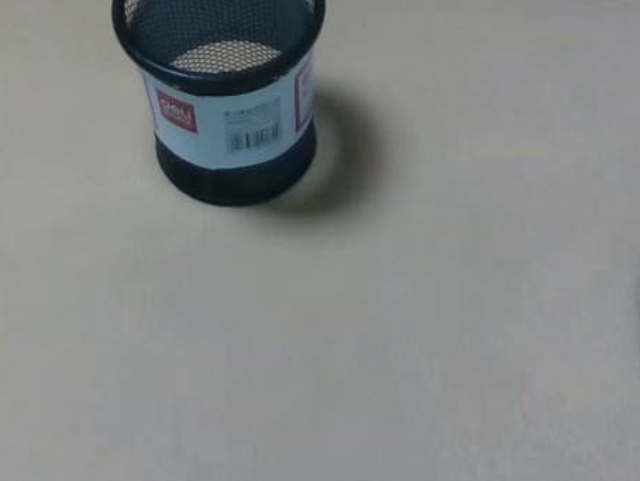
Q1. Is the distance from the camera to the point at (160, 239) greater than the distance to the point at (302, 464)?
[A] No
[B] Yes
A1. B

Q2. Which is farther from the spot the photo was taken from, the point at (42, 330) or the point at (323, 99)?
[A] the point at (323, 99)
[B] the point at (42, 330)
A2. A

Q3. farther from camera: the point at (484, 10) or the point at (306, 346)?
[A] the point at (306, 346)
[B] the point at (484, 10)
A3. B

